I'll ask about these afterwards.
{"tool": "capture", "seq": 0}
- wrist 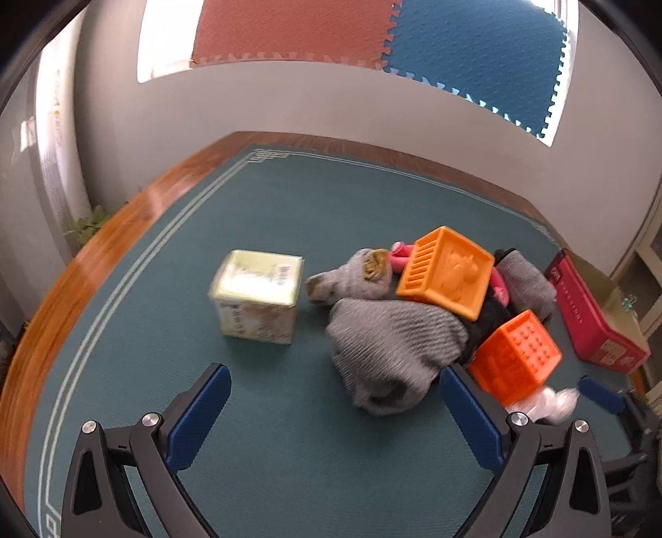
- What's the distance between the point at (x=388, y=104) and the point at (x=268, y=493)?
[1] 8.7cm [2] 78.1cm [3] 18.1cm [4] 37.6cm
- [2]
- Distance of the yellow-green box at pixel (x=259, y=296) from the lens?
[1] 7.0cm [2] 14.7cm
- [2]
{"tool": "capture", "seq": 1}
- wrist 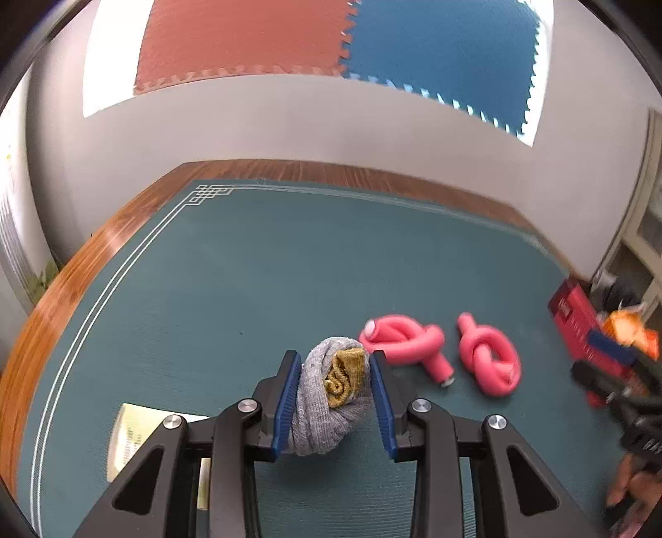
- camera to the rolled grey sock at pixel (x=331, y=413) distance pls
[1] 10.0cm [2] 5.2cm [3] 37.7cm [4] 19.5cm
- [1]
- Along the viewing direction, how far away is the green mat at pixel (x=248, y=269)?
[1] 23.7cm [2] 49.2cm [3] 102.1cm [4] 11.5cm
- [1]
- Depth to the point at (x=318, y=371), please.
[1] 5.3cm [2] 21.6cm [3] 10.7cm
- [3]
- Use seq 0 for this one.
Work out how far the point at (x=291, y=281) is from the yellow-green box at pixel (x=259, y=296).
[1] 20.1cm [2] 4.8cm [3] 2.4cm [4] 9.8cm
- [3]
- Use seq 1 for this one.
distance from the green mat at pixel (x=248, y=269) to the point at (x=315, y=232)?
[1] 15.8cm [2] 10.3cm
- [2]
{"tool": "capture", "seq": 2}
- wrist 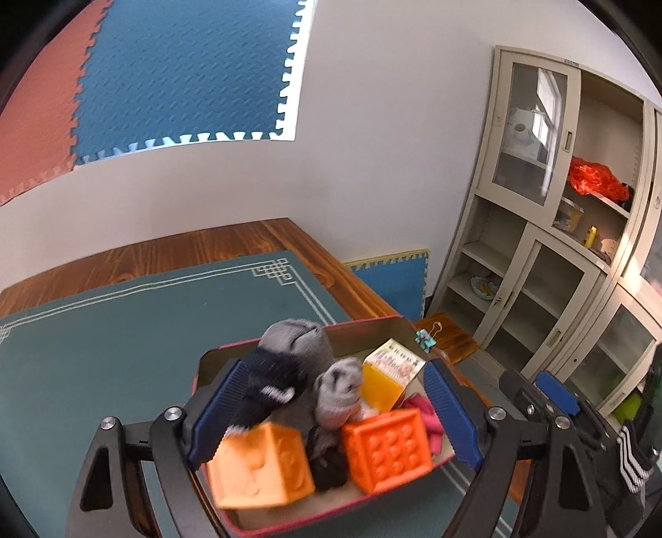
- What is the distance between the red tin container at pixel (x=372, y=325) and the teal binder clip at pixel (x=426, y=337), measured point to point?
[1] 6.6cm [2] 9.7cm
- [1]
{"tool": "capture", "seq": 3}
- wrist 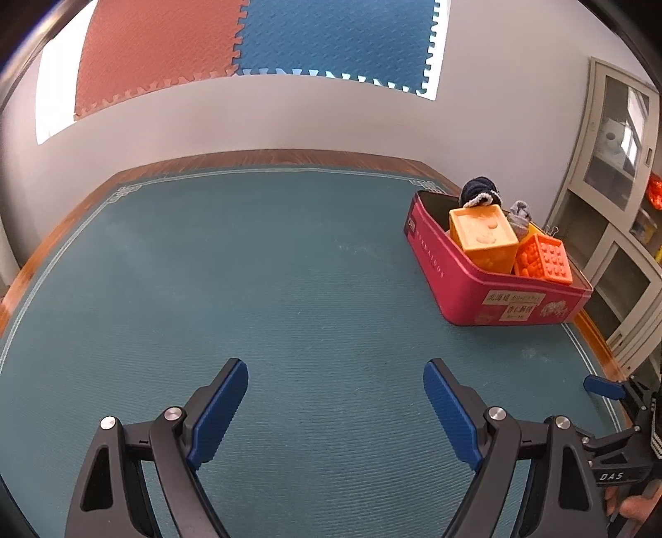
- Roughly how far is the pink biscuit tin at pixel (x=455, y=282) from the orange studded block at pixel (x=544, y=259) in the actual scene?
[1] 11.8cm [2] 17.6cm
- [1]
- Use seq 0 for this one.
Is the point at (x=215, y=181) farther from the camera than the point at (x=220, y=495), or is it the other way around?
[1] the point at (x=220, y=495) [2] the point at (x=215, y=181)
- [2]
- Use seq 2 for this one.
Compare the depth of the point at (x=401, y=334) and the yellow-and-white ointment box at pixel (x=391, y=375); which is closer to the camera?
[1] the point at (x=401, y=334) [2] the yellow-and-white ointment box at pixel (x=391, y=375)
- [2]
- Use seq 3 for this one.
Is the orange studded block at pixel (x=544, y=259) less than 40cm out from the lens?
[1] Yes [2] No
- [1]
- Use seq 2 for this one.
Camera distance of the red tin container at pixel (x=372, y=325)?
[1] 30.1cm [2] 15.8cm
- [1]
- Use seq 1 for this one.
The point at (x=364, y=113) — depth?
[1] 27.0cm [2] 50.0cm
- [2]
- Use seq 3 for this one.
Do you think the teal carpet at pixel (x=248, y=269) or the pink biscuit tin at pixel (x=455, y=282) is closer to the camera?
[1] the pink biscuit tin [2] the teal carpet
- [1]
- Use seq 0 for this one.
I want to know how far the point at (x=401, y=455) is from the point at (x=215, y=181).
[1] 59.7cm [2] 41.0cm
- [2]
